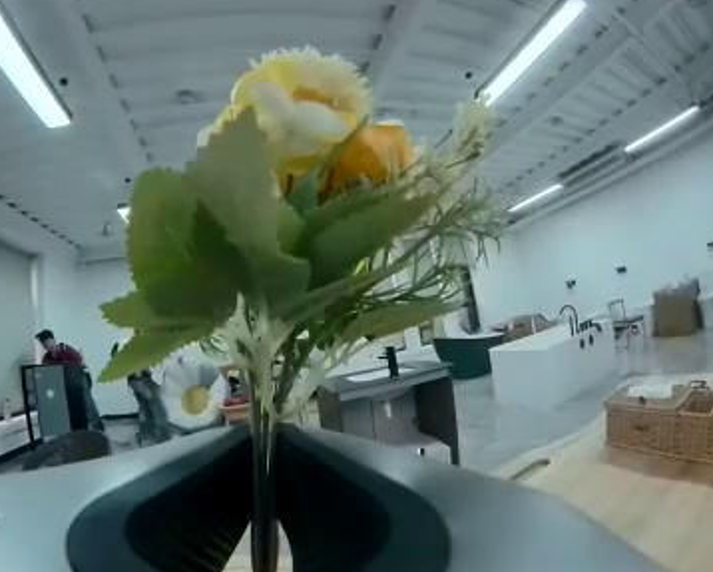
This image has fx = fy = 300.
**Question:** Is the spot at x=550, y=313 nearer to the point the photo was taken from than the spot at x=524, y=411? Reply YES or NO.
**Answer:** NO.

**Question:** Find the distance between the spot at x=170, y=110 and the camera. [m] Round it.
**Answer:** 1.8 m.

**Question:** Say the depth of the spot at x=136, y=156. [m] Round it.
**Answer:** 2.0 m.

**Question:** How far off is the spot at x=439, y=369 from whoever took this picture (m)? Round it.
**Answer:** 1.9 m.

